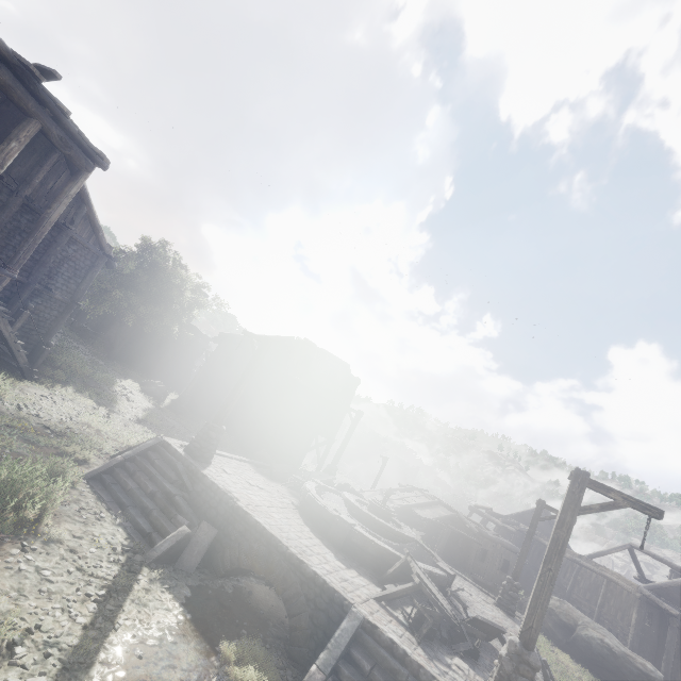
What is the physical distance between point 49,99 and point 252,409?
814 inches

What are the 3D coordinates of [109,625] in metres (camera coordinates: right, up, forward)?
(-3.85, -4.74, 5.67)

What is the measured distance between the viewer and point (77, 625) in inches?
211

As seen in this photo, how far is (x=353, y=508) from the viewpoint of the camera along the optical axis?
12289 mm

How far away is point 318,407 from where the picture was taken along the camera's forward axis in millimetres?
28797

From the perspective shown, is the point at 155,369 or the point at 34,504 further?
the point at 155,369

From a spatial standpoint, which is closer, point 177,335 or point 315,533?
point 315,533

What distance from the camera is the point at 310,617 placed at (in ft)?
24.0

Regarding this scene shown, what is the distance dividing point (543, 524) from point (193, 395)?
41.4m

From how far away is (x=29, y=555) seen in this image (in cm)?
612

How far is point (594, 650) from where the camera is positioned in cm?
1894

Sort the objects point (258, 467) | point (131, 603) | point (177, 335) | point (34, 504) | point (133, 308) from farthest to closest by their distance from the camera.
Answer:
point (177, 335) → point (133, 308) → point (258, 467) → point (34, 504) → point (131, 603)

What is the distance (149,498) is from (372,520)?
7.12 meters

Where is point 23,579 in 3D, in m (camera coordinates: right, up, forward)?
(-5.24, -3.95, 5.63)

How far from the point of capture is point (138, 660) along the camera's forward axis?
211 inches

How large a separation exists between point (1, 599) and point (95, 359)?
2436 centimetres

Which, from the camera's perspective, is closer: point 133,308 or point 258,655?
point 258,655

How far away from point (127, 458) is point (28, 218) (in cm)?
1150

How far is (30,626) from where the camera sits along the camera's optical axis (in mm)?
4969

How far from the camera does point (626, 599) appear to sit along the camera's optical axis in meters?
25.4

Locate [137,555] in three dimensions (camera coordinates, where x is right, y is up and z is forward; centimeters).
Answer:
(-457, -485, 767)

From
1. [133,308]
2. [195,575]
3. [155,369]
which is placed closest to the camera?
[195,575]

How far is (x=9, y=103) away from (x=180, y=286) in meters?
17.7
